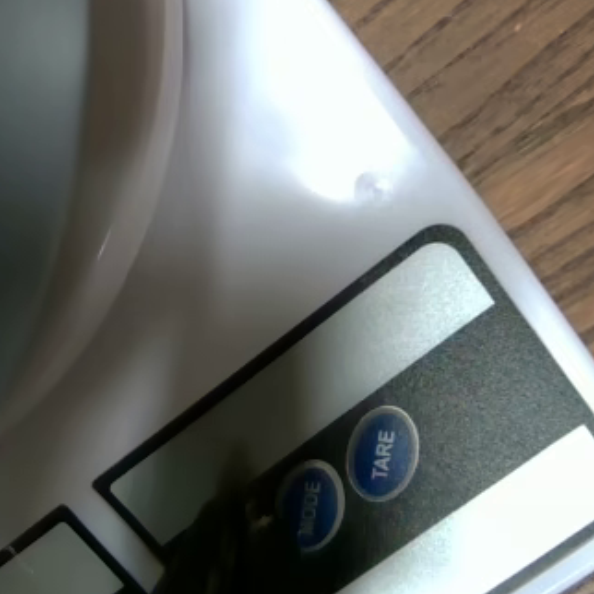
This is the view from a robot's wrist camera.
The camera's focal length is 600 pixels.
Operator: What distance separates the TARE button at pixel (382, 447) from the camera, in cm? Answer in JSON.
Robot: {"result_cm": 9.2}
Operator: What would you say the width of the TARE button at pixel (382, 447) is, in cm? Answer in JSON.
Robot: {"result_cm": 1.1}
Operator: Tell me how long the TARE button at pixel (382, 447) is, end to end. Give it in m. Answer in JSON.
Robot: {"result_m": 0.015}
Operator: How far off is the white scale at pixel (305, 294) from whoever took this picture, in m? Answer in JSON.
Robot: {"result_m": 0.089}
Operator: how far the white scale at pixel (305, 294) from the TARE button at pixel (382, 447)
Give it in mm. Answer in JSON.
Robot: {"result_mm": 27}
